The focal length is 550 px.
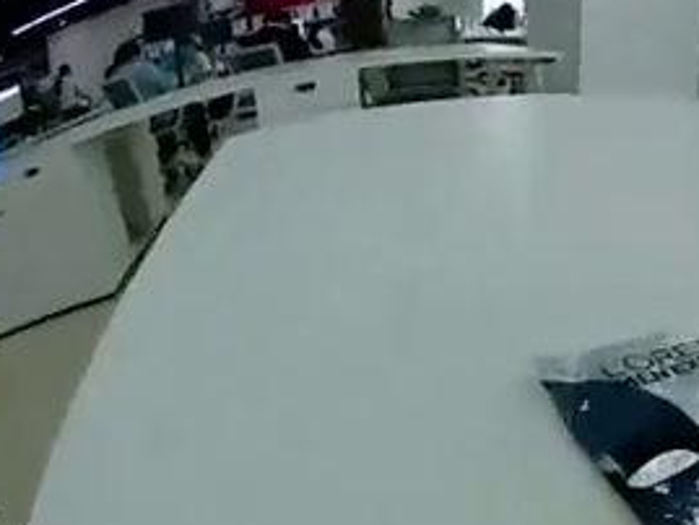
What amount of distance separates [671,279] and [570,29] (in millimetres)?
2527

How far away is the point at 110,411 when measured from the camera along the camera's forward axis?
226 millimetres

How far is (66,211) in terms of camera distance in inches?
84.48

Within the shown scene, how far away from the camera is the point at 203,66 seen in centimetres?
441.1

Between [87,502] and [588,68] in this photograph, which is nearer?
[87,502]

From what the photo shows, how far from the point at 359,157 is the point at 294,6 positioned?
4.385 m

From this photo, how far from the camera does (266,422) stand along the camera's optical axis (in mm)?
197

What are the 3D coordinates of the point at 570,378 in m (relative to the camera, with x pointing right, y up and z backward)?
(0.080, -0.040, -0.184)

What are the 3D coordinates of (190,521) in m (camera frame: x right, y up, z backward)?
(-0.055, -0.078, -0.159)

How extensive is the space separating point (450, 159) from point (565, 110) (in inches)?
12.05

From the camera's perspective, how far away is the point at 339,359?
8.81 inches

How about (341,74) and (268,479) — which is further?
(341,74)

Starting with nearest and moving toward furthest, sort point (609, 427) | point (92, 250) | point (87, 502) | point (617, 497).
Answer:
point (617, 497), point (609, 427), point (87, 502), point (92, 250)

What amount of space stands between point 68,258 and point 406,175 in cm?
218.5

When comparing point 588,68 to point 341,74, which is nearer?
point 341,74

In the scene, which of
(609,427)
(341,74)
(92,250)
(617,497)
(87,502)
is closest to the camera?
(617,497)

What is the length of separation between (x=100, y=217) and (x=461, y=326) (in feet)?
7.555

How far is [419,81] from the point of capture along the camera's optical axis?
10.874 feet

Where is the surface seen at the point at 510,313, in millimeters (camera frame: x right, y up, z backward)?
(71, -22, -235)

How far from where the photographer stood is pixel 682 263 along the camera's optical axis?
0.850 ft

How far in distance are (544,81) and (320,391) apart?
282.2 centimetres

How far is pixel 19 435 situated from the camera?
5.119 feet

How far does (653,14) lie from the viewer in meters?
2.186
